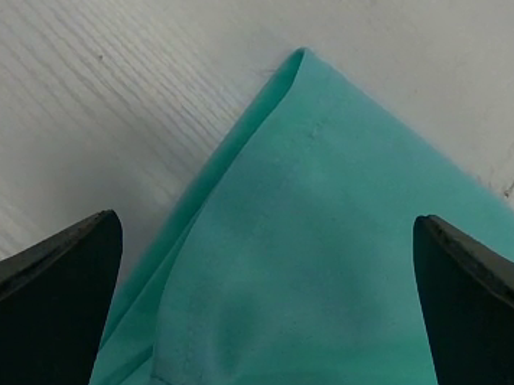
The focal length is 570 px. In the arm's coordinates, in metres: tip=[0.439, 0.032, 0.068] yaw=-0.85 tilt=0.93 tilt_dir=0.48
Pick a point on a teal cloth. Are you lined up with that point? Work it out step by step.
Teal cloth: at (263, 368)
Spot straight below the gripper: (233, 210)
Gap right in the picture ≈ 0.011 m
Gap up in the picture ≈ -0.053 m
Picture right, in the arm's axes = (cos(yaw), sin(yaw)) = (cos(-0.85), sin(-0.85)) = (0.660, -0.751)
Picture up, in the arm's axes = (-sin(yaw), cos(yaw)) = (0.751, 0.660)
Move = gap right × picture right + gap up × picture up = 0.011 × (0.660, -0.751) + (-0.053) × (0.751, 0.660) = (-0.033, -0.043) m
Goal = tip + move = (0.439, 0.032) + (-0.033, -0.043) = (0.406, -0.011) m
Distance to move = √((-0.033)² + (-0.043)²) = 0.054 m
Lined up (within 0.02 m)? 0.054 ≥ 0.02, so no
